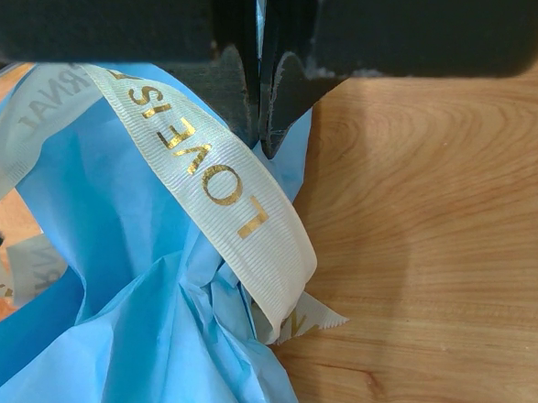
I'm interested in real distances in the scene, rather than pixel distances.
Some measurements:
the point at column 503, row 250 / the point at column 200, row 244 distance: 9.3 centimeters
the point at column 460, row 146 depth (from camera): 13.9 centimeters
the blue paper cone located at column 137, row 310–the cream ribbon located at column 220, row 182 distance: 5.0 centimeters
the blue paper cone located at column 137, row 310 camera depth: 12.1 centimeters
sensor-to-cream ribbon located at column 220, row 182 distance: 10.6 centimeters
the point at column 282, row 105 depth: 9.3 centimeters
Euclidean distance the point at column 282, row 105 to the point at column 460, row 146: 7.8 centimeters
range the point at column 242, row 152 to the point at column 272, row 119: 1.3 centimeters
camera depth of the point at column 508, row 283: 12.0 centimeters
